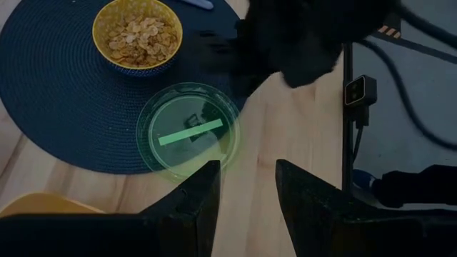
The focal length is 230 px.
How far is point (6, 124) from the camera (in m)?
0.311
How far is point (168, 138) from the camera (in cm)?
34.8
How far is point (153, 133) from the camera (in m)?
0.344
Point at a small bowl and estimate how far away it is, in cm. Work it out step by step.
Position in the image: (108, 11)
Edge pixels: (93, 38), (181, 38)
Size in the image = 181 - 93 = 88 px
Physical size ≈ 11.8 cm
Distance from the camera = focal length * physical size / size in the image = 230 * 11.8 / 88 = 30.8 cm
